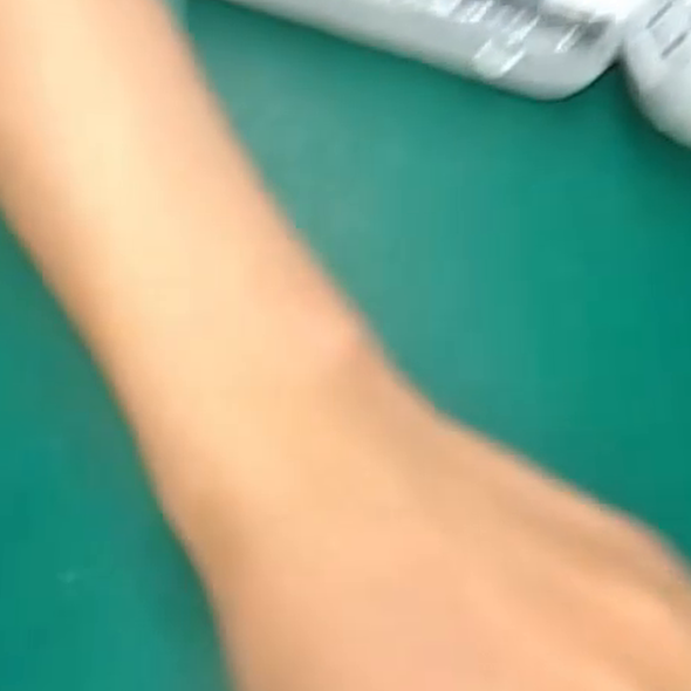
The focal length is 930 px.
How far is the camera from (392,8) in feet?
0.716

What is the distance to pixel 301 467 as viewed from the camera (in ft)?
0.597

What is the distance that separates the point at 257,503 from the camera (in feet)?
0.599

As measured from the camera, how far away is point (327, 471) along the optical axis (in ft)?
0.599

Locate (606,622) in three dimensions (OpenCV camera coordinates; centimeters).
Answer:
(4.6, 4.8, 17.4)

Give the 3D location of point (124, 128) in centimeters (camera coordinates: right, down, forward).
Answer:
(-4.7, -4.6, 19.2)

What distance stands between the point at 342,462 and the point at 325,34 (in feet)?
0.383

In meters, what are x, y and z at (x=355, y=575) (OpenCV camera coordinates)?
(0.001, 0.042, 0.176)

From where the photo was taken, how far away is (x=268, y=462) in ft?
0.599

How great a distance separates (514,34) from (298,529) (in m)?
0.123

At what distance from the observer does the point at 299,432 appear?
7.25 inches

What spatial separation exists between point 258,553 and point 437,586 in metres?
0.035

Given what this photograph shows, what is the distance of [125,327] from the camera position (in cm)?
18.6

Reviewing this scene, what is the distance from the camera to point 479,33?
0.719 feet

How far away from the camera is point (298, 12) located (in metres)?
0.231
